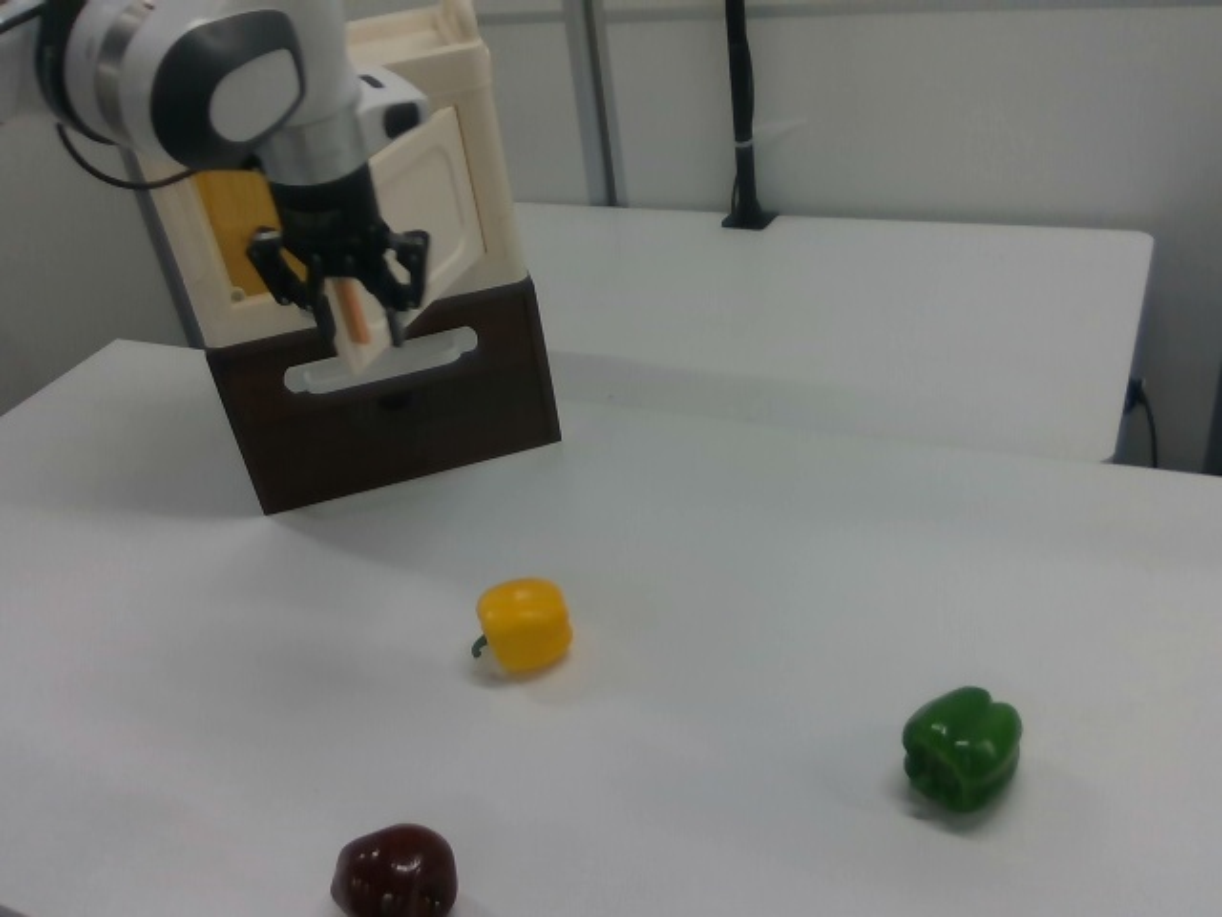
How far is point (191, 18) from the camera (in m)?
0.672
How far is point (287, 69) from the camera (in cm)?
71.3
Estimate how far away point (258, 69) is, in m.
0.692
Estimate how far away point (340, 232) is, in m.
0.849
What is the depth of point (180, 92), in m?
0.667
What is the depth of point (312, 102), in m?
0.768
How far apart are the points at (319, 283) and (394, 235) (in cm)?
7.2
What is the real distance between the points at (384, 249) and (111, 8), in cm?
25.8
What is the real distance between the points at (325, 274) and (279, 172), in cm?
11.8
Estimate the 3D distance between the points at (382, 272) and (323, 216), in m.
0.091
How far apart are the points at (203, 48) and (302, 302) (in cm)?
28.5
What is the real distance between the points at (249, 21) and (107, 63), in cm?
8.5
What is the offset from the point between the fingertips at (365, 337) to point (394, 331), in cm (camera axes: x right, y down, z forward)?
2.8, -0.2, -2.3
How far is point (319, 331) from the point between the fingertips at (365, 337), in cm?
3.8
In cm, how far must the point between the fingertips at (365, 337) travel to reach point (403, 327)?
4.2
